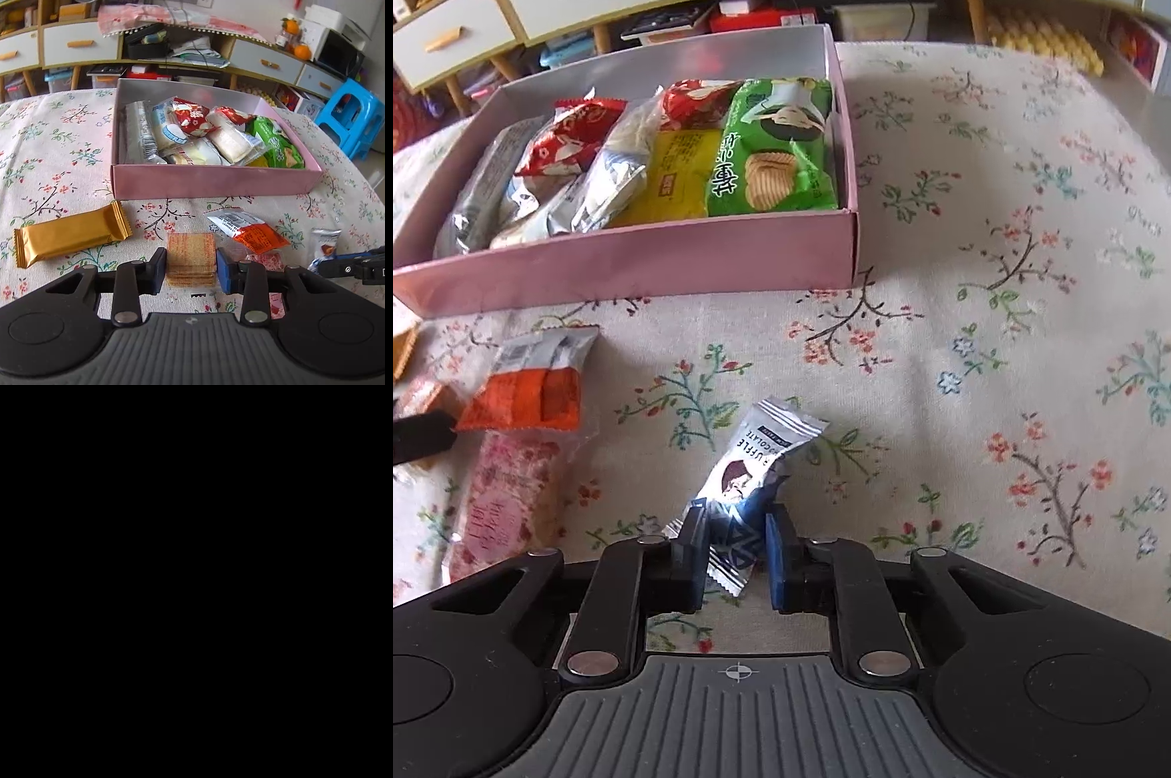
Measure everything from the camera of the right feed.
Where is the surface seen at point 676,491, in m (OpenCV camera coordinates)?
(-0.039, 0.038, 0.179)

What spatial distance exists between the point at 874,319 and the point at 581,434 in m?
0.130

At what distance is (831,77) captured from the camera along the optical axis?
0.246m

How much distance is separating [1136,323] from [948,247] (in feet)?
0.319

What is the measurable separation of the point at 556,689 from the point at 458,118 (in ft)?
5.182

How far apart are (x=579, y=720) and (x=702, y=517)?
7.8 cm

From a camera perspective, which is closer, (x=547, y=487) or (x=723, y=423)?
(x=547, y=487)

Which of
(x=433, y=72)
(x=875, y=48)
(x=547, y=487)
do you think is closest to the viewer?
(x=547, y=487)

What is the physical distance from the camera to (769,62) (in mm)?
286

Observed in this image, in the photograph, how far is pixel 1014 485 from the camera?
6.46 inches

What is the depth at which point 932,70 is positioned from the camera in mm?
296

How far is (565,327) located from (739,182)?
0.348 feet

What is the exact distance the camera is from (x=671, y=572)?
89mm

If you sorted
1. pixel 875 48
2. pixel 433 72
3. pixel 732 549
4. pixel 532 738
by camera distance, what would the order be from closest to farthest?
pixel 532 738, pixel 732 549, pixel 875 48, pixel 433 72

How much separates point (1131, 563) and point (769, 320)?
0.177 meters

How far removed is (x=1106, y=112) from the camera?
0.261 metres

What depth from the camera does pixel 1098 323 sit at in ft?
0.620

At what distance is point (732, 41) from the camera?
0.898ft

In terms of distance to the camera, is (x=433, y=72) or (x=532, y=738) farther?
(x=433, y=72)

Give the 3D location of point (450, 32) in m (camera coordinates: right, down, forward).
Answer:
(-0.747, -0.845, 0.740)

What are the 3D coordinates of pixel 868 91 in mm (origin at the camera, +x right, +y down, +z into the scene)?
(61, -196, 285)

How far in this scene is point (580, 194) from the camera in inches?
8.42

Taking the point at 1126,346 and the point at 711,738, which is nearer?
the point at 711,738
